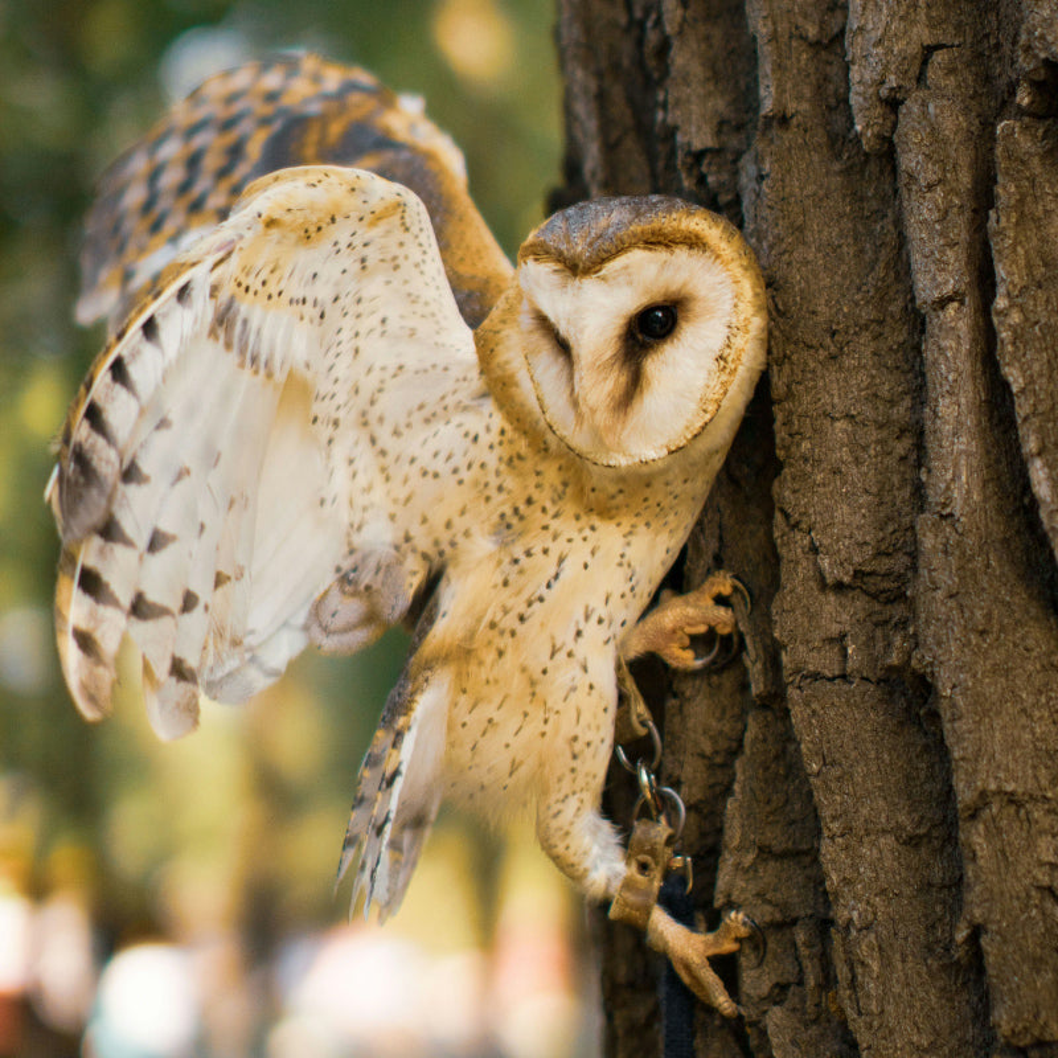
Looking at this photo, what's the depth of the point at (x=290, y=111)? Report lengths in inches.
approximately 23.4 inches
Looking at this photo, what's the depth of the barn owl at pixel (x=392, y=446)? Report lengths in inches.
approximately 18.4 inches
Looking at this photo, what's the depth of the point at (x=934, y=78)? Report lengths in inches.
approximately 16.0 inches
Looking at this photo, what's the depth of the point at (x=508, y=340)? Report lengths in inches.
approximately 17.4 inches
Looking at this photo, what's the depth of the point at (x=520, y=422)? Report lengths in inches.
approximately 17.6 inches
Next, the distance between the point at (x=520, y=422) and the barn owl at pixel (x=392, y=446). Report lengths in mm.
approximately 46 millimetres
